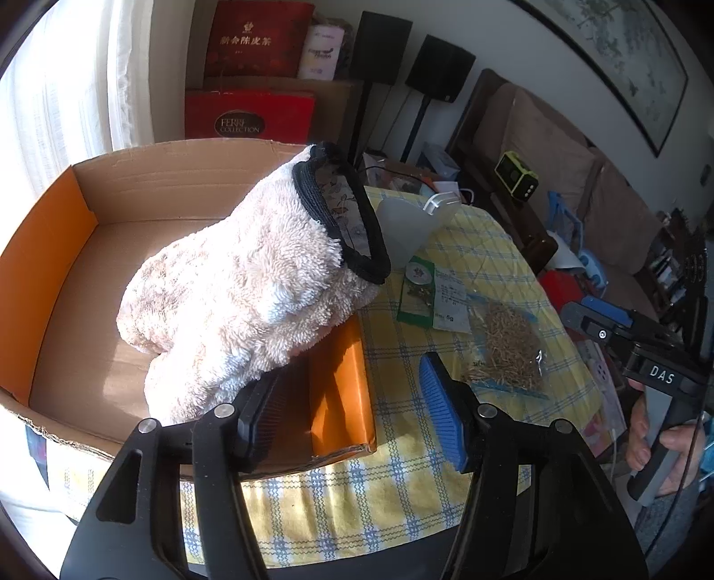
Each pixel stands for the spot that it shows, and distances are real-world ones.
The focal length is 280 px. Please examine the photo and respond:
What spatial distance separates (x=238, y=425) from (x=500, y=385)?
0.783ft

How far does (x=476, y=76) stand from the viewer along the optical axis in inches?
30.87

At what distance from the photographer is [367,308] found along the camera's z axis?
244 mm

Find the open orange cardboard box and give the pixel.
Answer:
(63, 250)

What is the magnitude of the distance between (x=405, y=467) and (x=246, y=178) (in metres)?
0.282

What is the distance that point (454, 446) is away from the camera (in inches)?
2.57

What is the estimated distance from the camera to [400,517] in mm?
134

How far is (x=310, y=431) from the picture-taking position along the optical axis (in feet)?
0.511

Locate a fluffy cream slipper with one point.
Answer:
[232, 294]

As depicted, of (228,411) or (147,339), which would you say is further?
(147,339)

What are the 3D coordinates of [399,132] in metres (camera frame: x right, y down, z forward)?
(0.174, -0.610, 0.954)

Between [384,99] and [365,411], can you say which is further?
[384,99]

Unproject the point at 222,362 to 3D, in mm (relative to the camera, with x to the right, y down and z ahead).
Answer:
(-46, 26, 85)

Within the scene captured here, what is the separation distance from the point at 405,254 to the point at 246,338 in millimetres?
212

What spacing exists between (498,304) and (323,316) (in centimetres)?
27.3

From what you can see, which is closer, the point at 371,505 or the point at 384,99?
the point at 371,505

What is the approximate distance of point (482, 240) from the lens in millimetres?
377

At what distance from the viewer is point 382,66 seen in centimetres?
58.3

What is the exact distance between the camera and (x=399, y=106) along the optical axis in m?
0.867
